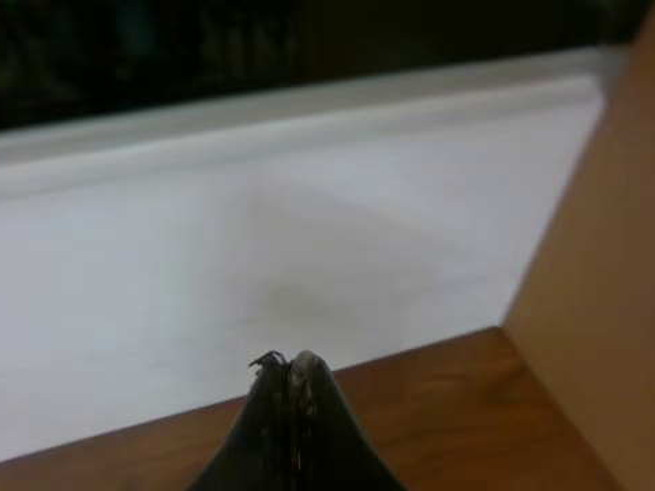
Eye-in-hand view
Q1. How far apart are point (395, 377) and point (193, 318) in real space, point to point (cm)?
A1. 30.0

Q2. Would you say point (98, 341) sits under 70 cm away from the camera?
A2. yes

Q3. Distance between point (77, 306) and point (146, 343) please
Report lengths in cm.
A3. 8.8

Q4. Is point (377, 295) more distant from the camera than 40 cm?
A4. yes

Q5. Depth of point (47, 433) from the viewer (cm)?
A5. 47.4

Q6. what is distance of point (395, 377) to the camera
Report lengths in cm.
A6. 60.4

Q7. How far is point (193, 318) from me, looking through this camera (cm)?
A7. 43.4

